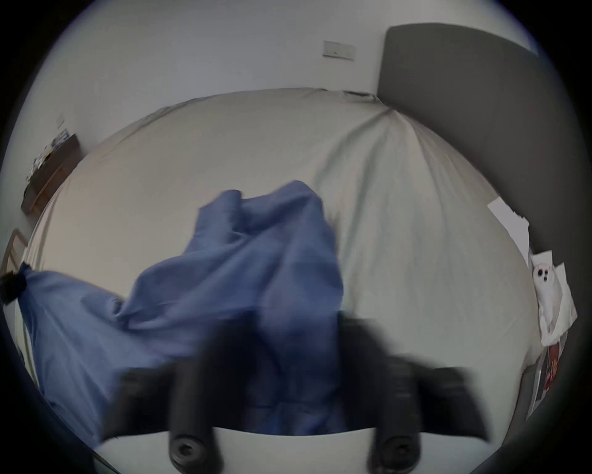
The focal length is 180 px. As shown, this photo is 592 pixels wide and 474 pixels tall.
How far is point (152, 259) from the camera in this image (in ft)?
0.43

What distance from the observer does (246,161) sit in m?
0.22

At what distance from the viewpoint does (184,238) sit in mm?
145

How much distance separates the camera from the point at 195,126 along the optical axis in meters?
0.34

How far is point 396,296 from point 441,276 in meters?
0.06

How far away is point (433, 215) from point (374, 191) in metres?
0.08

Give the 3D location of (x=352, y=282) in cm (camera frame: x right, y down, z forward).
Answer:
(4.3, 3.4, 12.6)

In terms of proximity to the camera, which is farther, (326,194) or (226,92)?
(226,92)

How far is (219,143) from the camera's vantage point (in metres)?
0.26

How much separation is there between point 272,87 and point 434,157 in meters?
0.88

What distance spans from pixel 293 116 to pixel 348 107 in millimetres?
260

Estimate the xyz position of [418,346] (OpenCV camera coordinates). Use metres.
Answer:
(0.093, 0.082, 0.094)

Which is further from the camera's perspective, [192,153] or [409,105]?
[409,105]

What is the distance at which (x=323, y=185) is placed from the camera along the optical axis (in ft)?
0.62

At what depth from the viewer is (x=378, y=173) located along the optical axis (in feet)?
0.70

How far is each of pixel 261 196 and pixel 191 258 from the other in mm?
90

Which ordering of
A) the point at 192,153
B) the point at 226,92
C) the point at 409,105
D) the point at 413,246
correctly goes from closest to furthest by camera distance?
the point at 413,246
the point at 192,153
the point at 409,105
the point at 226,92

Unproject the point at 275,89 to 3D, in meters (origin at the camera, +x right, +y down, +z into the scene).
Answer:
(-0.106, -0.758, 0.682)

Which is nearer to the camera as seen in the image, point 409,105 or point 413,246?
point 413,246

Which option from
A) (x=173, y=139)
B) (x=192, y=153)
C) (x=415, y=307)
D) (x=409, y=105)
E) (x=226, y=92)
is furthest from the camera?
(x=226, y=92)

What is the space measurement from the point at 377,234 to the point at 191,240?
0.17 meters

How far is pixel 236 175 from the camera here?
7.92 inches

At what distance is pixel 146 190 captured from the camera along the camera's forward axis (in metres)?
0.19
